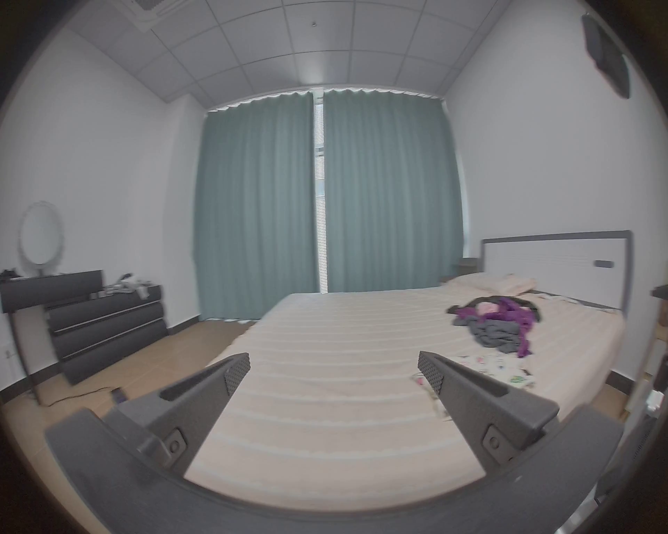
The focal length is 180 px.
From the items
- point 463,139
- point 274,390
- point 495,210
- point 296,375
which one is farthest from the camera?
point 463,139

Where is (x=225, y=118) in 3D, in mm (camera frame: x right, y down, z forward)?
(-1423, -1976, 1733)

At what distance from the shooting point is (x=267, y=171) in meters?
1.80

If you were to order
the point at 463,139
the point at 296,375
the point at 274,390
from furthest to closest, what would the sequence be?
the point at 463,139 > the point at 296,375 > the point at 274,390

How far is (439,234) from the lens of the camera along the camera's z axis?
6.294 ft

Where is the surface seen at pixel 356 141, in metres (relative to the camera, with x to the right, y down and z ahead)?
(0.271, -1.414, 1.777)

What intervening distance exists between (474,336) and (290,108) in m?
2.72

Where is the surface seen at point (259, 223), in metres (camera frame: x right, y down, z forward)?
(-0.811, -0.473, 1.868)

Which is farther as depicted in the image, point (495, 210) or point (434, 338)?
point (495, 210)

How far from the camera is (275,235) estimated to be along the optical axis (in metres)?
1.89

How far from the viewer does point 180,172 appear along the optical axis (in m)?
1.51

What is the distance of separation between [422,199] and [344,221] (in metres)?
0.95

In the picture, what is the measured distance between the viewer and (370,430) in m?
0.27

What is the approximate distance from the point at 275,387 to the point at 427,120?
2.91 m

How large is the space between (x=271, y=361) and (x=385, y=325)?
52.6 centimetres

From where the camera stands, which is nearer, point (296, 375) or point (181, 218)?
point (296, 375)

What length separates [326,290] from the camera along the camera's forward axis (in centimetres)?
193.1

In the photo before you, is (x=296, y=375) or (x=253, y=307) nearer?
(x=296, y=375)

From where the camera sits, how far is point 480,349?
1.610ft

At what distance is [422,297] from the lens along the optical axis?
1.27 m

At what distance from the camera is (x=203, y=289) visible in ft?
6.33

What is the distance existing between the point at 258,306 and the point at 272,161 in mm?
1679

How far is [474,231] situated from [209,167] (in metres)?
3.24
